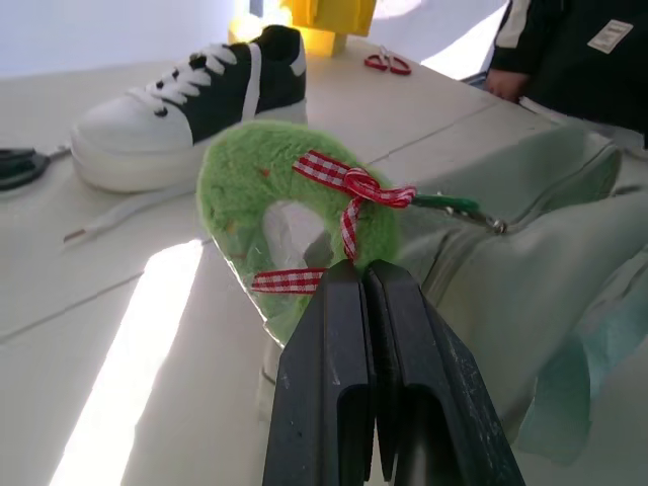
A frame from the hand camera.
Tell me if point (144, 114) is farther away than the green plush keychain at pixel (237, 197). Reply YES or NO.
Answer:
YES
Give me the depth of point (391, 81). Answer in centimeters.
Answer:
around 68.7 centimeters
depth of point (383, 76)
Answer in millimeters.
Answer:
around 700 millimeters
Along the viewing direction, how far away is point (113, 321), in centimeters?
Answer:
around 25.2 centimeters
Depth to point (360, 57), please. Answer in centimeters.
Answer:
around 75.2 centimeters
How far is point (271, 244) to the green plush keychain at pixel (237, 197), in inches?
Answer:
around 0.7 inches
